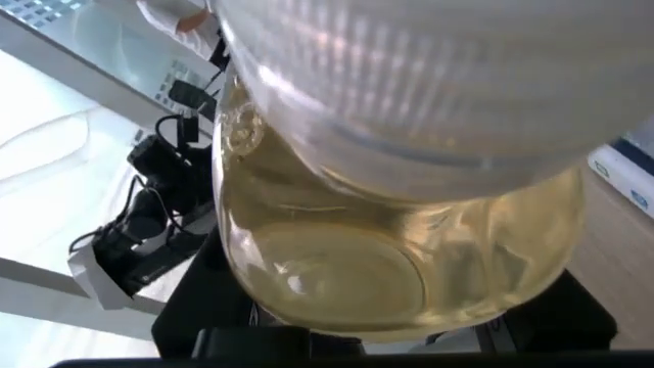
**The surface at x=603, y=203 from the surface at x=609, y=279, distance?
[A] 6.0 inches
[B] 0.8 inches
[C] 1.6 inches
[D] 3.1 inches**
D

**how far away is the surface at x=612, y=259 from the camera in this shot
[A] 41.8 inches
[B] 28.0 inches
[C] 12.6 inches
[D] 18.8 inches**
C

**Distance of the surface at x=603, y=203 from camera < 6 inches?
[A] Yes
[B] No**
B

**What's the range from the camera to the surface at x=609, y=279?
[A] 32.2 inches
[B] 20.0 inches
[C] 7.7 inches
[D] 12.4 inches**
D

